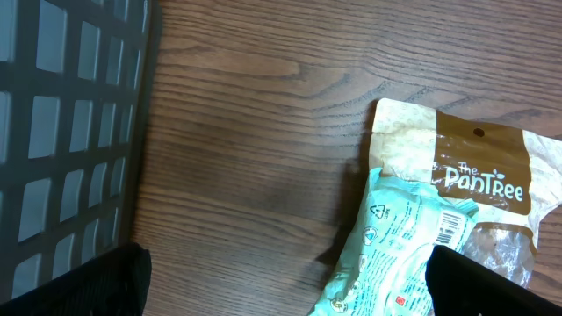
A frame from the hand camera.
(1) Figure out the distance from the fingertips to the brown Pantree pouch @ column 488, row 162.
A) 0.098 metres
B) 0.584 metres
C) 0.178 metres
D) 0.322 metres
Solution: C)
(2) Figure out the distance from the fingertips to the pale green packet @ column 408, row 222.
A) 0.075 metres
B) 0.118 metres
Solution: B)
